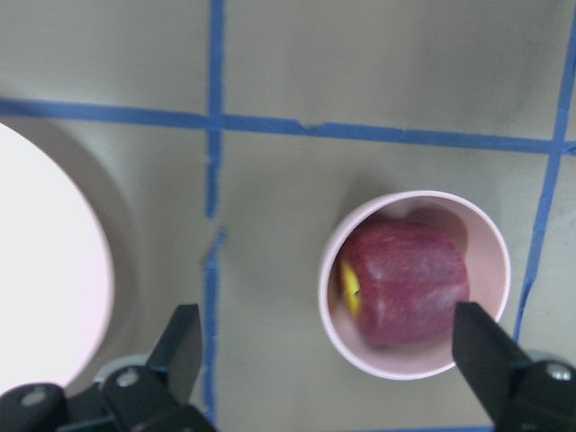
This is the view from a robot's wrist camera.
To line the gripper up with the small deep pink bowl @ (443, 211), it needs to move 8.2 cm to the right.
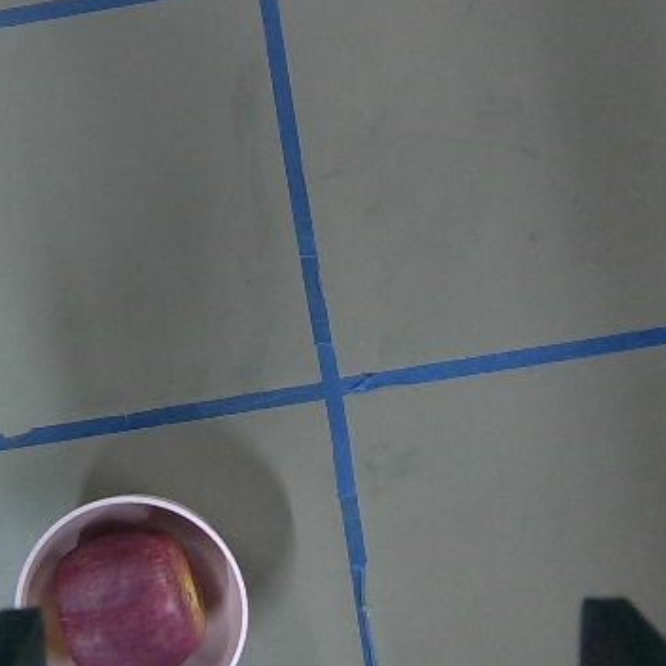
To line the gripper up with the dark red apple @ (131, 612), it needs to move 6.9 cm to the left.
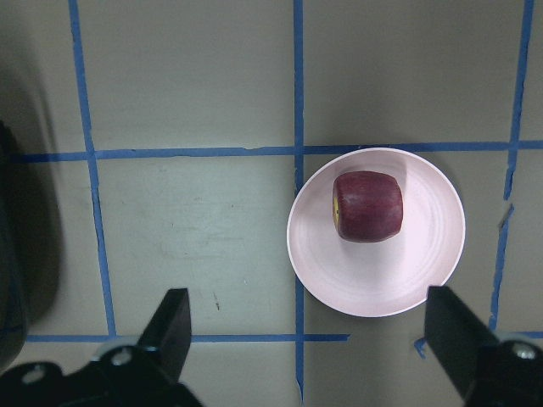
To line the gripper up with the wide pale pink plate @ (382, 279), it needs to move 10.7 cm to the right.
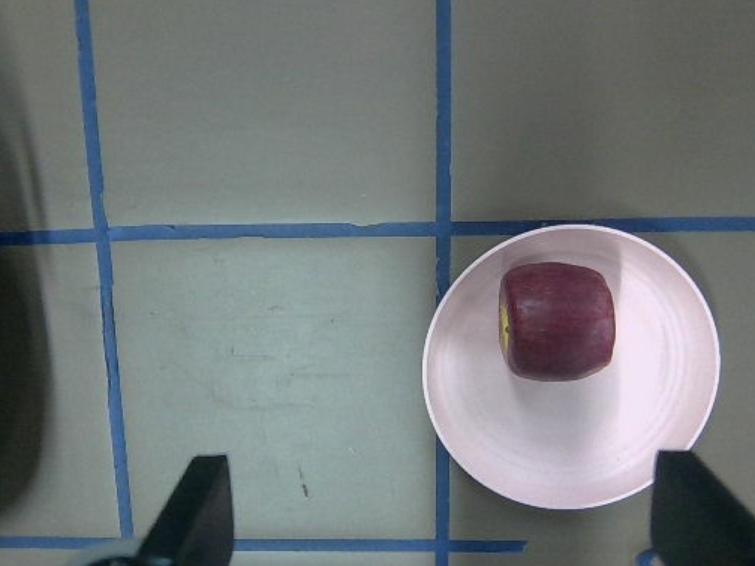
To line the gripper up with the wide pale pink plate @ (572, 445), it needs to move 11.3 cm to the right.
